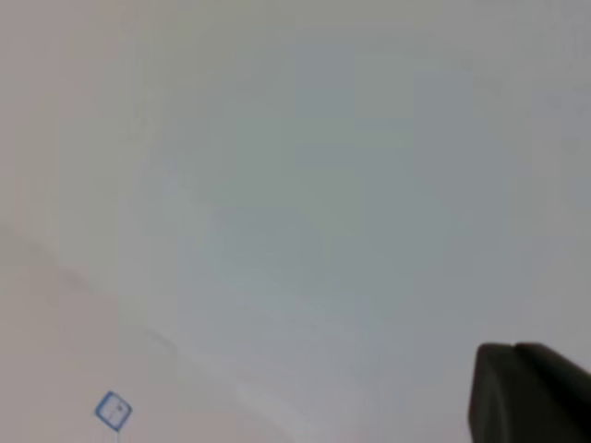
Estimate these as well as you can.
### Estimate the true distance between the surface at (295, 269) and the surface at (499, 301).
Best guess: 19.7 cm.

### Next, the distance between the surface at (510, 150) and the surface at (315, 184).
Looks like 16.5 cm.

### Is the surface at (499, 301) more in the foreground than the surface at (510, 150)?
Nope.

### What's the camera depth reading for the surface at (315, 184)?
51.0 cm from the camera.

